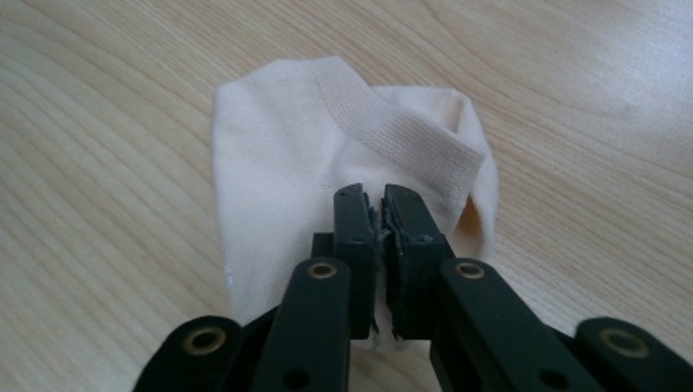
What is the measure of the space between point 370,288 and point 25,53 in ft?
0.575

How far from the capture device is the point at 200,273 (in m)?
0.113

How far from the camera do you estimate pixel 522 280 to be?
0.359 ft

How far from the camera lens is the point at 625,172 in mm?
120

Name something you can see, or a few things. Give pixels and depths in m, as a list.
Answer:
- pale peach sock [286,155]: 0.095 m

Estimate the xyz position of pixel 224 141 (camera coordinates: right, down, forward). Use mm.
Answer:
(-33, -15, 97)

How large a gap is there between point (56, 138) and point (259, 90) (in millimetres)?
91

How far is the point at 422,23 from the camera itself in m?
0.146

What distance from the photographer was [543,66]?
137 millimetres

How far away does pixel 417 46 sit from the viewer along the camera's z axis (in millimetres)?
142

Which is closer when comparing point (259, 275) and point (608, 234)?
point (259, 275)

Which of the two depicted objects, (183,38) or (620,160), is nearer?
(620,160)

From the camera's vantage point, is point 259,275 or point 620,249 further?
point 620,249

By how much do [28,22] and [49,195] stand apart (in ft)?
0.284

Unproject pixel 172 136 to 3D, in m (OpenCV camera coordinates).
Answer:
(-0.064, -0.022, 0.131)

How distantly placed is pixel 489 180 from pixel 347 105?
4.4cm

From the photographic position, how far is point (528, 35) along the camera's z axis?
0.142m

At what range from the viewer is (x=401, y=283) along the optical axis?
7.4 cm
